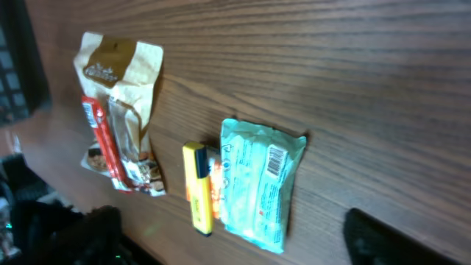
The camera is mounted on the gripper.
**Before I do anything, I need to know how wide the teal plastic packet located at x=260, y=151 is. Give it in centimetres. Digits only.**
6.6

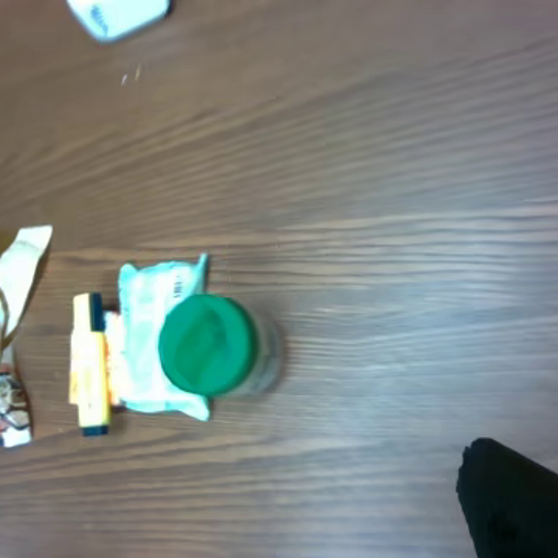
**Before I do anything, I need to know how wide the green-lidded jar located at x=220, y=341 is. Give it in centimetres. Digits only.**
6.1

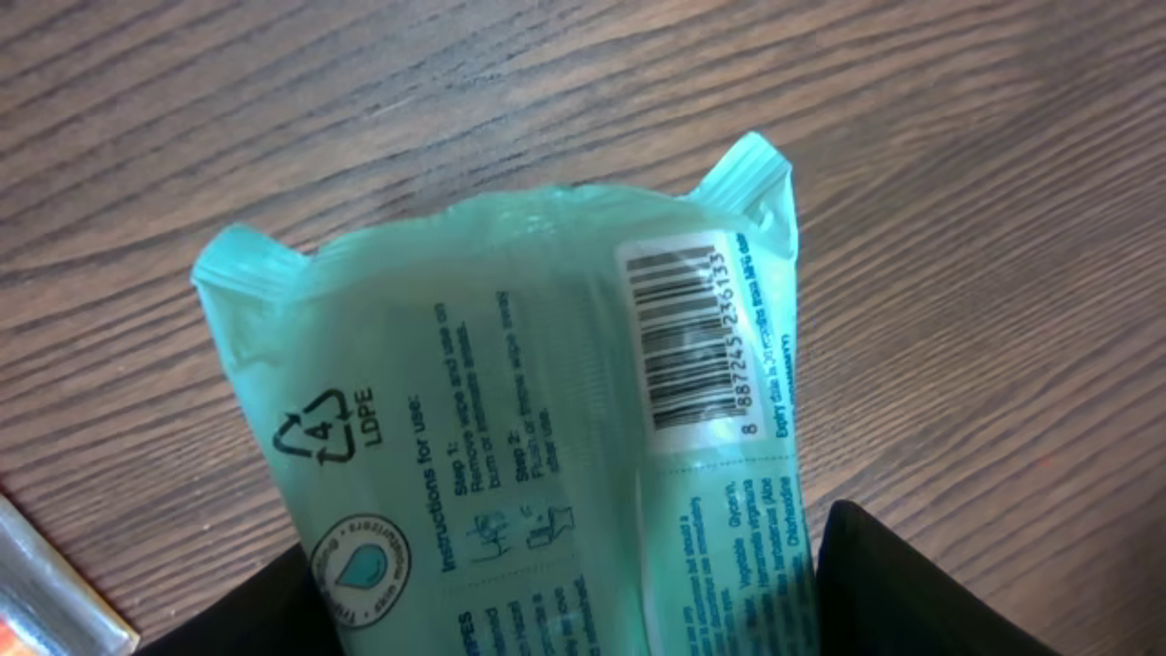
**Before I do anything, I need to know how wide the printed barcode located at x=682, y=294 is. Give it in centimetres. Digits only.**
1.2

